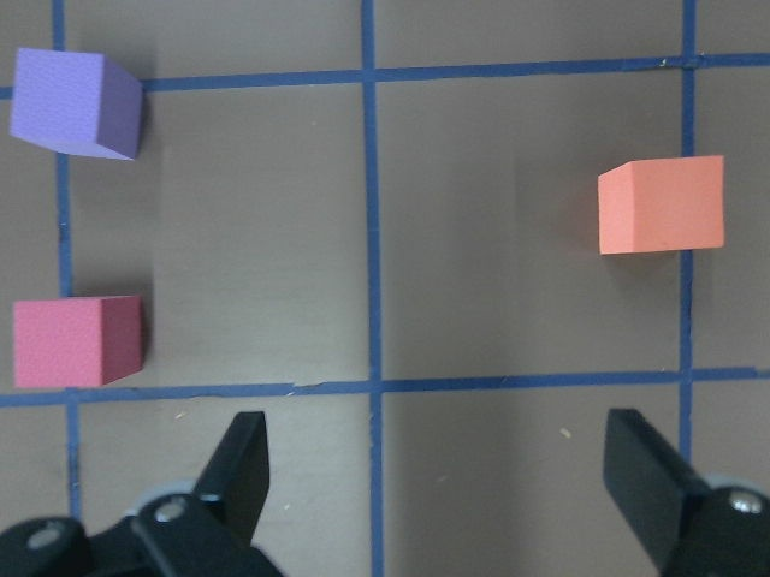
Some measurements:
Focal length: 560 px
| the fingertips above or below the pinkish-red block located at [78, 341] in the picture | below |
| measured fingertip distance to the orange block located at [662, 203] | 11.3 inches |
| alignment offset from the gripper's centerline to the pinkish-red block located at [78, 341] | left: 9.1 inches, down: 1.7 inches |
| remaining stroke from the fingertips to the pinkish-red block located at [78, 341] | 8.4 inches |
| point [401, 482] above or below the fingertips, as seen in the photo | below |
